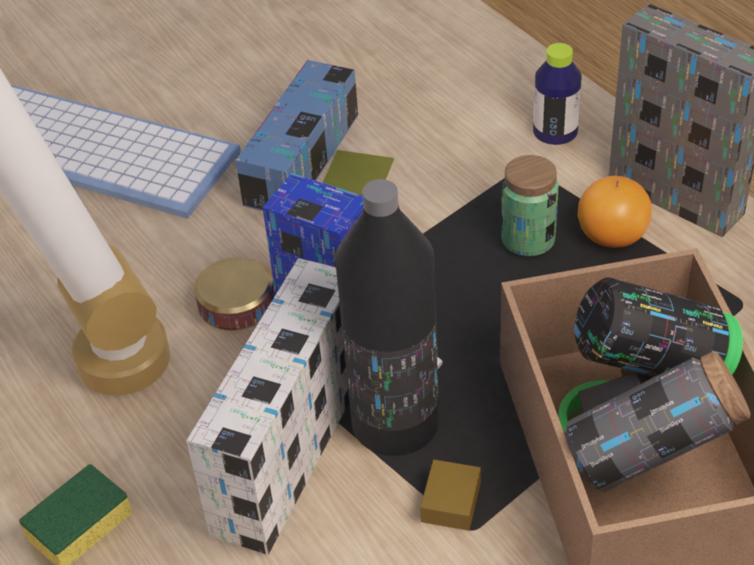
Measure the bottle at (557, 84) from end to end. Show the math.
Actual span ≈ 12.7 cm
Endpoints: (555, 144), (559, 43)
Apparent span = √((559 - 555)² + (144 - 43)²) = 101 px
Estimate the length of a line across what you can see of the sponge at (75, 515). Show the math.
Actual span ≈ 9.1 cm
Endpoints: (37, 548), (114, 484)
Apparent span = √((114 - 37)² + (548 - 484)²) = 100 px
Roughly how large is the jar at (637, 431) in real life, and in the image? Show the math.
Actual span ≈ 15.2 cm
Endpoints: (575, 462), (736, 382)
Apparent span = √((736 - 575)² + (462 - 382)²) = 180 px
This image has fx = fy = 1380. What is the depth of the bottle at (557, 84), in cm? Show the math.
Depth = focal length · actual span / apparent span = 1380 · 12.7 / 101 = 173.5 cm
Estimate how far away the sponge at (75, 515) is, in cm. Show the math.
Depth = focal length · actual span / apparent span = 1380 · 9.1 / 100 = 125.6 cm
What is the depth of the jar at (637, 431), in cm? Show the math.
Depth = focal length · actual span / apparent span = 1380 · 15.2 / 180 = 116.5 cm
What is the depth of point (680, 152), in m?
1.51
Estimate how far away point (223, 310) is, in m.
1.46
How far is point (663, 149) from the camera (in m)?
1.53
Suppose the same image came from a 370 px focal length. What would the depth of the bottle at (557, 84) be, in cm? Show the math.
Depth = focal length · actual span / apparent span = 370 · 12.7 / 101 = 46.5 cm
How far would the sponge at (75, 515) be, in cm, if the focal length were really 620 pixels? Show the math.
Depth = focal length · actual span / apparent span = 620 · 9.1 / 100 = 56.4 cm
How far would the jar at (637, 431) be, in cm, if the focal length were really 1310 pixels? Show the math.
Depth = focal length · actual span / apparent span = 1310 · 15.2 / 180 = 110.6 cm
